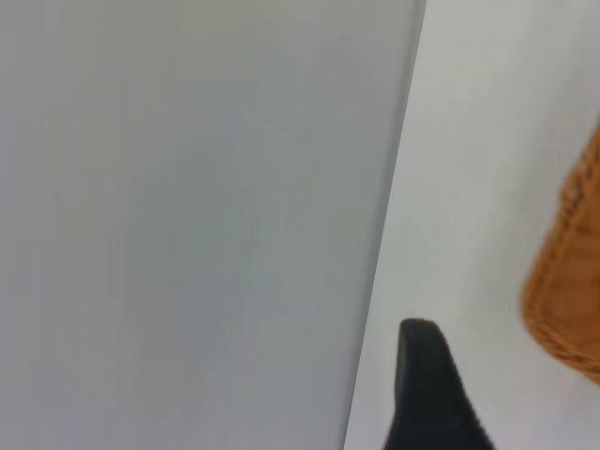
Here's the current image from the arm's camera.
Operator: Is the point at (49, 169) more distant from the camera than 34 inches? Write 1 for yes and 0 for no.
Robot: 0
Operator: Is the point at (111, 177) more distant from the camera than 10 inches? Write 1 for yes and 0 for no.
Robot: 1
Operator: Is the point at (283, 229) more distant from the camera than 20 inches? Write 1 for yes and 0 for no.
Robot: 1
